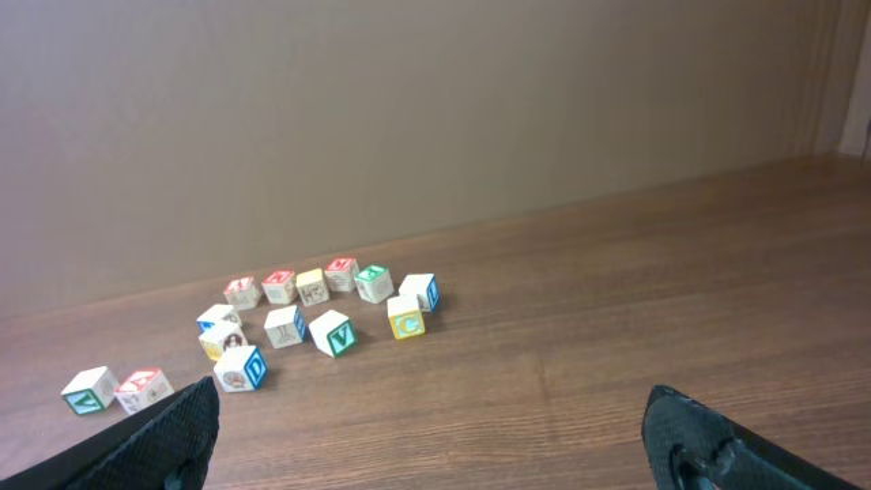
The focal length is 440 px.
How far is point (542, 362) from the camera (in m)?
0.357
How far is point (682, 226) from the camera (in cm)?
49.8
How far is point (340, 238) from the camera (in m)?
0.639
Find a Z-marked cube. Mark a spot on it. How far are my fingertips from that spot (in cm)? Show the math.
Where the fingertips would meet: at (430, 405), depth ≈ 9.5 cm
Z-marked cube: at (89, 389), depth ≈ 41.8 cm
Forward = object depth - fingertip depth = 41.8 - 9.5 = 32.3 cm
Right of the fingertips ≈ -32.7 cm
Down from the fingertips ≈ 10.5 cm
Total distance = sqrt(forward^2 + right^2 + down^2) = sqrt(32.3^2 + (-32.7)^2 + 10.5^2) = 47.1 cm
